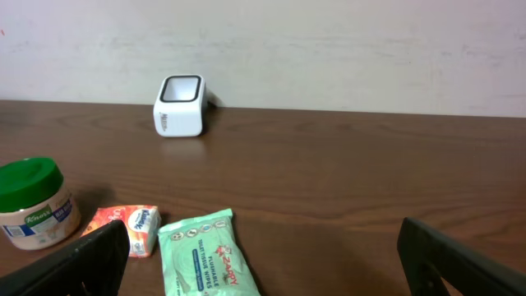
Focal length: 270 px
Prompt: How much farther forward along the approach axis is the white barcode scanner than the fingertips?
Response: 0.391 m

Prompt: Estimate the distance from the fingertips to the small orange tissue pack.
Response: 0.235 m

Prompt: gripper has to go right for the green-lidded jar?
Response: no

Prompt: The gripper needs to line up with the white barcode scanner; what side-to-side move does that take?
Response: left 0.148 m

